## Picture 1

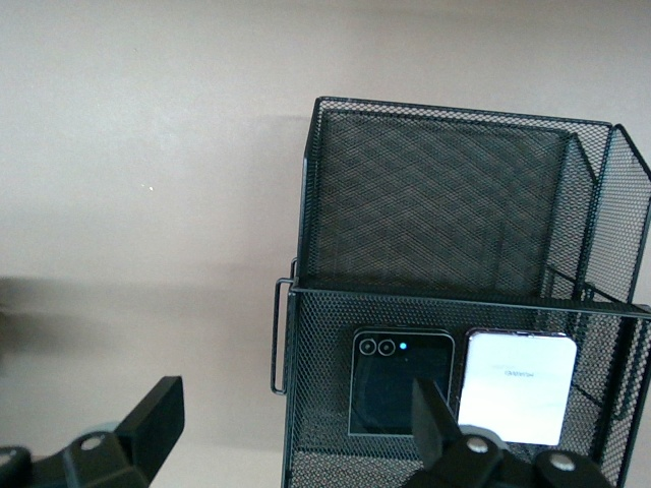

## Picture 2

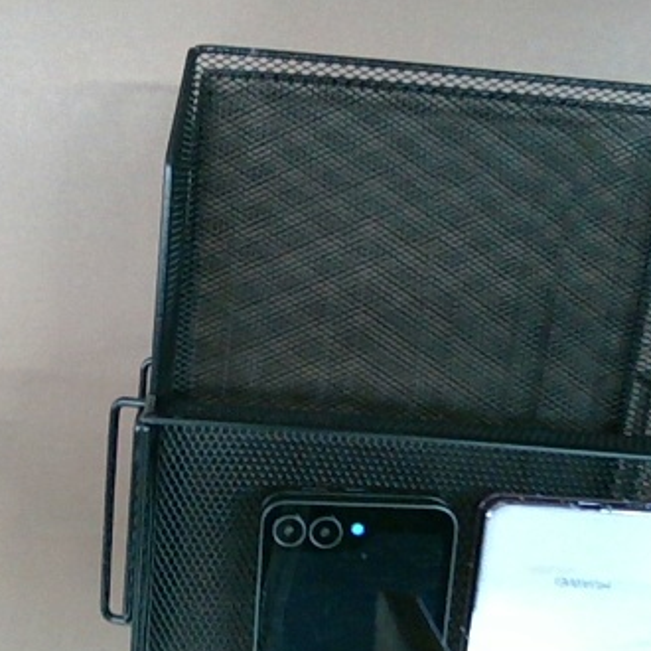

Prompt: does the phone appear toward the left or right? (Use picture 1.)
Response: Right

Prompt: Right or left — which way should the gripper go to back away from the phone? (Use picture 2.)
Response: Left

